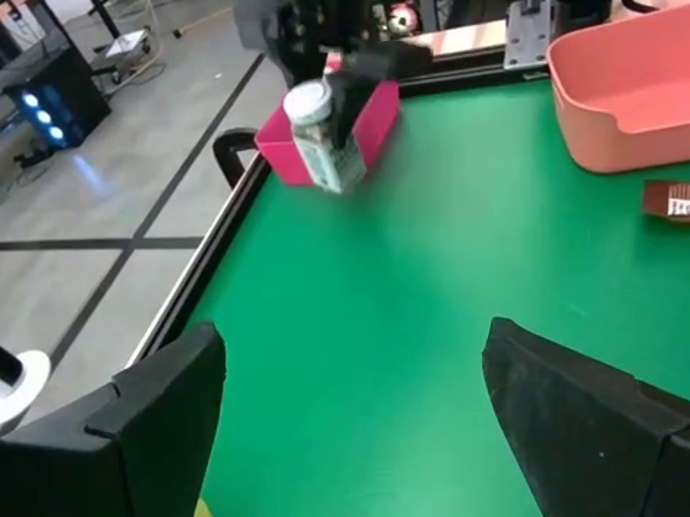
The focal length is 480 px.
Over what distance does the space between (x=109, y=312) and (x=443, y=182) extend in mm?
1788

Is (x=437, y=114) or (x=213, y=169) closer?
(x=437, y=114)

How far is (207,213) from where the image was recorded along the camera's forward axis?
2196 millimetres

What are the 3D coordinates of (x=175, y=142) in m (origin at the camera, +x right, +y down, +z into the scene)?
(-1.050, -0.713, 2.847)

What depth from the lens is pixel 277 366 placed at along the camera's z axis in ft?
1.35

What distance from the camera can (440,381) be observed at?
14.23 inches

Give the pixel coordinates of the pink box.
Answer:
(371,114)

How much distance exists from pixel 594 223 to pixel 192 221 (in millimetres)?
1996

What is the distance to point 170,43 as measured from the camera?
4.33 metres

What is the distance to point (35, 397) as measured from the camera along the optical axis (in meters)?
1.68

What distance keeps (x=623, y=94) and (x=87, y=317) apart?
2.02 meters

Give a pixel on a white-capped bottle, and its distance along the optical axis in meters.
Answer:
(317, 136), 0.421 meters

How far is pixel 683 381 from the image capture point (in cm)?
31.7

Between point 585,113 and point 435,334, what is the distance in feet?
0.73

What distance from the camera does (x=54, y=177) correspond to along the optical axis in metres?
3.04

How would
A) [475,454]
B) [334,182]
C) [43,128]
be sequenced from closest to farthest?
[475,454] < [334,182] < [43,128]

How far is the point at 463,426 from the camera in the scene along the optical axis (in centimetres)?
33.3

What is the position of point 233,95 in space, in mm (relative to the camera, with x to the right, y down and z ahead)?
(-735, -1066, 3062)

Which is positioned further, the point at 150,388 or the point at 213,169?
the point at 213,169
